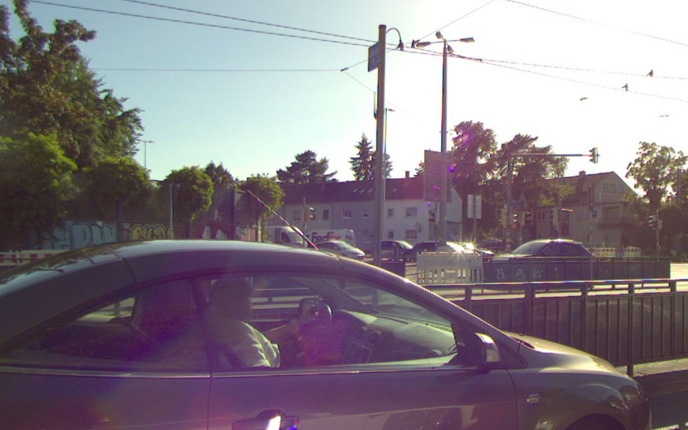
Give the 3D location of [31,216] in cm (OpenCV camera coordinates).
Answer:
(-1000, 8, 2132)

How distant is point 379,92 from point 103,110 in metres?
50.1

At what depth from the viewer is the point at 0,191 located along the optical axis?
21.0 meters

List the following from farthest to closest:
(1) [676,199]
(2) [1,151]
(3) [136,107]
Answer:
1. (1) [676,199]
2. (3) [136,107]
3. (2) [1,151]

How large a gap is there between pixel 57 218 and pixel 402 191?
59.8m

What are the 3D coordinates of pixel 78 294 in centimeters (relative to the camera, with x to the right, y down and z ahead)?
(-84, 24, 207)

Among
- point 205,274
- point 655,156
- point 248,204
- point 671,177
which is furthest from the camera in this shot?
point 671,177

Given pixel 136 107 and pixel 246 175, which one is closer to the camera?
pixel 246 175

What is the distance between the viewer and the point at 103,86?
49.8m

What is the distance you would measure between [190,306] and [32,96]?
25.8 m

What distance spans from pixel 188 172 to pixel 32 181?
5456 millimetres

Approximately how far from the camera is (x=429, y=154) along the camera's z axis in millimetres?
34887

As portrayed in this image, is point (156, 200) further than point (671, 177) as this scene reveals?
No

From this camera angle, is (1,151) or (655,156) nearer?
(1,151)

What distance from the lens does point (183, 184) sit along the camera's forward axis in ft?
81.8

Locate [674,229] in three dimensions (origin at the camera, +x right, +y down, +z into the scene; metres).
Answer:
(35.13, 1.50, 63.83)

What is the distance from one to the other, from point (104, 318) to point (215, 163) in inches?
1423

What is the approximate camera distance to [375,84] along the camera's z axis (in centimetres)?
517

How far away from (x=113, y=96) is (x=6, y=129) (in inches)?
952

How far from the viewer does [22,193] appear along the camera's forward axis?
21177 millimetres

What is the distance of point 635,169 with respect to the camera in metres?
73.2

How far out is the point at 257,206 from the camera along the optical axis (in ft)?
101

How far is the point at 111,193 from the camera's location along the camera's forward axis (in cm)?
2250
